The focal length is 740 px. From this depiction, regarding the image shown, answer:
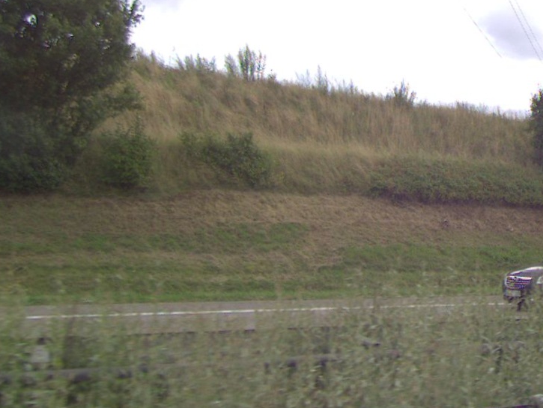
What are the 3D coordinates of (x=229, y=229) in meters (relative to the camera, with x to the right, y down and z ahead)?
(-1.08, 0.66, 20.80)

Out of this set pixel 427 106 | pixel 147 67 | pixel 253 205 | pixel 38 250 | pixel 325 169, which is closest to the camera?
pixel 38 250

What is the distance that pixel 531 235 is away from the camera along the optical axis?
24759mm

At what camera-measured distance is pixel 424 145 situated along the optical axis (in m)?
31.0

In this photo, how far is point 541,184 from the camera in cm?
2738

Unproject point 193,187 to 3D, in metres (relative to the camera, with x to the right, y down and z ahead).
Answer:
(-2.15, -0.44, 22.20)

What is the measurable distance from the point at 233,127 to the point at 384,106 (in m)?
12.1

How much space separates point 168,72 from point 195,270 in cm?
1304

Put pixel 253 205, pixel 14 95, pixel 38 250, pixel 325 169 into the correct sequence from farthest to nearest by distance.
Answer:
pixel 325 169 → pixel 253 205 → pixel 14 95 → pixel 38 250

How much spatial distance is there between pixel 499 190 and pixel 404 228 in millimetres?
5288

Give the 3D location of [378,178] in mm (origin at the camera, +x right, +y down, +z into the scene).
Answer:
(3617, -823, 24575)

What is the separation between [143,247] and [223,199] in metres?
3.44

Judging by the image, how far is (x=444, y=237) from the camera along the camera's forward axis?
23086mm

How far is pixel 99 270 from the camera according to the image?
60.0ft

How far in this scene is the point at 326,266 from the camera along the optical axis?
20425mm

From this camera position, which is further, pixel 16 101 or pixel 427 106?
pixel 427 106

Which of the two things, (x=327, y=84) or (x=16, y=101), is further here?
(x=327, y=84)

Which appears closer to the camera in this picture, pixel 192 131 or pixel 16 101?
pixel 16 101

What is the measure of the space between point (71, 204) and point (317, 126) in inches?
476

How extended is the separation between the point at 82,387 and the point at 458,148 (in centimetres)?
2912

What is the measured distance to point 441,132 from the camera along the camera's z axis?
32.8 metres

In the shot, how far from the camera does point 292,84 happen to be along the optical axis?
32338mm

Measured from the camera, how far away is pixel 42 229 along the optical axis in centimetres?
1906
